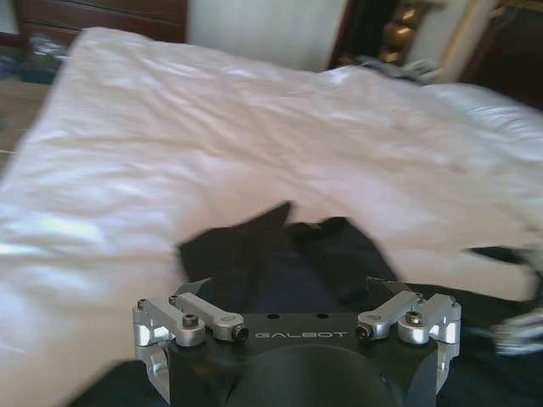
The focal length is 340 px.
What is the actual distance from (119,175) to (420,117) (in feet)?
3.383

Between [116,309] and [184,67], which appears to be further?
[184,67]

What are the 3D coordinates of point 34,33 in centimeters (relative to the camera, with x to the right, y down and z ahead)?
(-169.5, -123.9, 235.3)

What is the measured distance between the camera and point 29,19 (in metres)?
2.305

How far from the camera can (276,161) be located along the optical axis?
72.7cm

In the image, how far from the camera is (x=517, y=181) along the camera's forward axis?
34.06 inches

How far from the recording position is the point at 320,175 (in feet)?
2.414

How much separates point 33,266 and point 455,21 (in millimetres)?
2685

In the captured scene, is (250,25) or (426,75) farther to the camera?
(250,25)

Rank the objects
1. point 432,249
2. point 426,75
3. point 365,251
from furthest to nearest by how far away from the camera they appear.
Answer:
point 426,75 → point 432,249 → point 365,251

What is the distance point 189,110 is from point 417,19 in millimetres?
2220

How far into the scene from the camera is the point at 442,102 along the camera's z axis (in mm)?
1484

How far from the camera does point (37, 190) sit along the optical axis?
487 mm

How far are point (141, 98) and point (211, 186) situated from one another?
1.357 feet

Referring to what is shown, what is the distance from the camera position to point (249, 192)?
612 millimetres

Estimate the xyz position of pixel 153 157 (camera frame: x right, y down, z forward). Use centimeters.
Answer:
(-22.2, -9.4, 61.7)

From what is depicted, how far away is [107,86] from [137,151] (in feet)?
1.220

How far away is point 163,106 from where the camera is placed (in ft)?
2.761

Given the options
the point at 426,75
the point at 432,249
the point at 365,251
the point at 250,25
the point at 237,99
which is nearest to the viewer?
the point at 365,251

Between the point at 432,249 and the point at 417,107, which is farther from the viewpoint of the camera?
the point at 417,107

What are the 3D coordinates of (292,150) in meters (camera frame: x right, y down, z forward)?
(0.046, -0.137, 0.802)

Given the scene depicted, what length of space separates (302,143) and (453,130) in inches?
22.38

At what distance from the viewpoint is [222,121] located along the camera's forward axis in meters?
0.838
